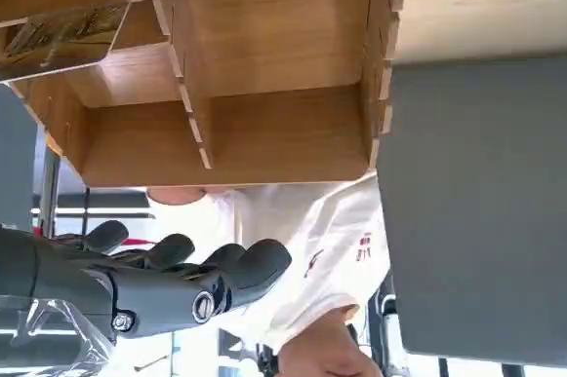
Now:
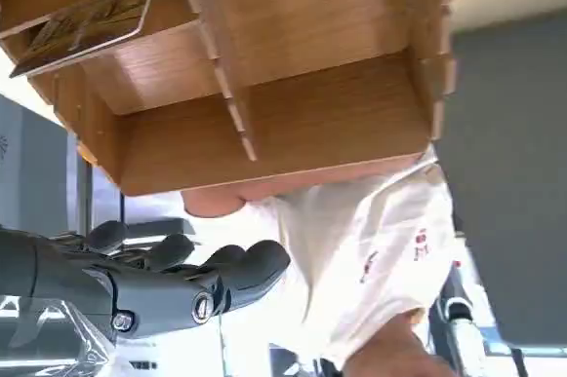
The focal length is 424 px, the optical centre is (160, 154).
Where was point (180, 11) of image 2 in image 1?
[152, 26]
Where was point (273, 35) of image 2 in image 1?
[240, 55]
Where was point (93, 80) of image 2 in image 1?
[66, 74]
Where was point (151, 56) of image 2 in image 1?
[124, 59]
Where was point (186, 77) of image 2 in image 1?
[155, 81]
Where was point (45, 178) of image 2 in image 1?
[14, 143]
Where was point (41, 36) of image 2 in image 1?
[16, 42]
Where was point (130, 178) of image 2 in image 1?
[93, 169]
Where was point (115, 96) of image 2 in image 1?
[86, 90]
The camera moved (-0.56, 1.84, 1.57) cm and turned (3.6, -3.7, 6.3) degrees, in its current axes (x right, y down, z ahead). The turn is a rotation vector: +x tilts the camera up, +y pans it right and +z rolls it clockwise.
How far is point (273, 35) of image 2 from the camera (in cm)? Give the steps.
Match in image 1: (240, 55)
Lens distortion: small
Corrected for the turn = (240, 55) rotated by (-3.6, 3.7, -6.3) degrees = (257, 72)
Disparity in y = 72 - 35 = 37 px
Pixels from centre = 72 - 154 = -82 px
Depth = (focal length * move down - pixels from centre * move ahead) / disparity = (424 * 1.84 - (-82) * 1.57) / 37 = (780.16 - (-128.74)) / 37 = 908.9 / 37 = 24.6 cm
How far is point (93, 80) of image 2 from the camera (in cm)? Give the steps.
Match in image 1: (66, 74)
Lens distortion: small
Corrected for the turn = (66, 74) rotated by (-3.6, 3.7, -6.3) degrees = (88, 111)
Disparity in y = 111 - 80 = 31 px
Pixels from centre = 111 - 154 = -43 px
Depth = (focal length * move down - pixels from centre * move ahead) / disparity = (424 * 1.84 - (-43) * 1.57) / 31 = (780.16 - (-67.51)) / 31 = 847.67 / 31 = 27.3 cm
